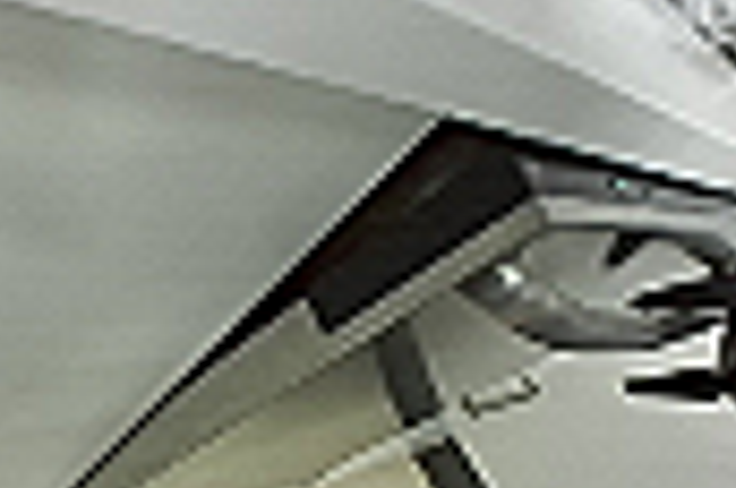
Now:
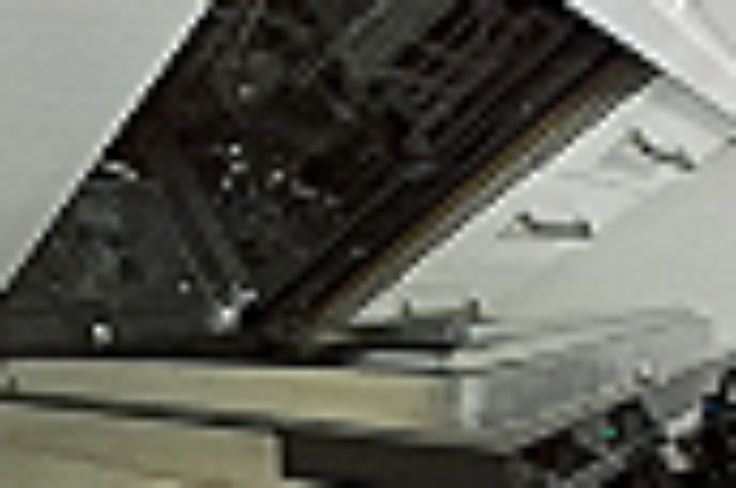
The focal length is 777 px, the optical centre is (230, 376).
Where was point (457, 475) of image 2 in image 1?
moved
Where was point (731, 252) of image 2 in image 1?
out of view
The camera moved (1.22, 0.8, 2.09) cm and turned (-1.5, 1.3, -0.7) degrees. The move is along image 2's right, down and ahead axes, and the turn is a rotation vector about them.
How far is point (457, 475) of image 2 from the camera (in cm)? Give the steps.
Match in image 1: it moved, so can't triangulate
Depth by eye ≈ 36.2 cm
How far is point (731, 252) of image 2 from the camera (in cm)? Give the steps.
Match in image 1: out of view, so can't triangulate
Depth by eye ≈ 126.3 cm
